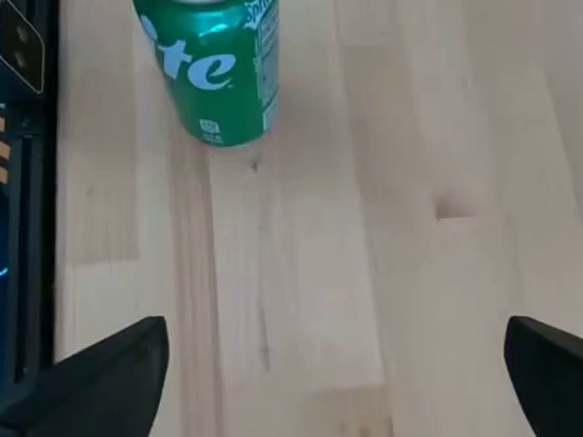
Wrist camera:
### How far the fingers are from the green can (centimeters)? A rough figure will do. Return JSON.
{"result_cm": 15}

